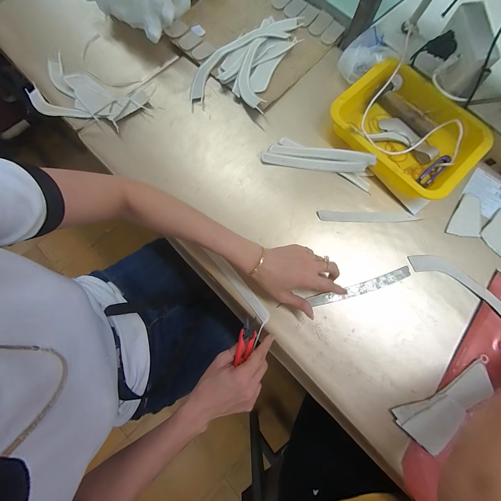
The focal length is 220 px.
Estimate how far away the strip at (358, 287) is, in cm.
38.1
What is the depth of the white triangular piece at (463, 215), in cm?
41.4
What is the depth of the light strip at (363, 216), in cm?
41.1
